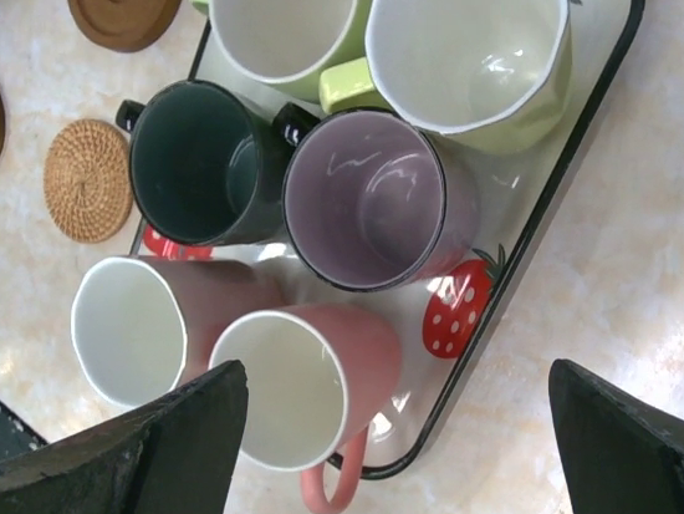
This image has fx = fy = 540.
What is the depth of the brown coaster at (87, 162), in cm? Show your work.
True span ≈ 9.8 cm
Edges: (81, 120), (93, 241)
Apparent span = √((93 - 81)² + (241 - 120)²) = 122 px
Depth = focal length × true span / apparent span = 540 × 9.8 / 122 = 43.4 cm
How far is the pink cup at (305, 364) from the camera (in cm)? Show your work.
True span ≈ 8.9 cm
Edges: (266, 467), (328, 304)
Apparent span = √((328 - 266)² + (467 - 304)²) = 174 px
Depth = focal length × true span / apparent span = 540 × 8.9 / 174 = 27.6 cm
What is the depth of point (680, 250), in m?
0.295
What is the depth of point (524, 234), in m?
0.310
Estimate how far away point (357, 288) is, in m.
0.262
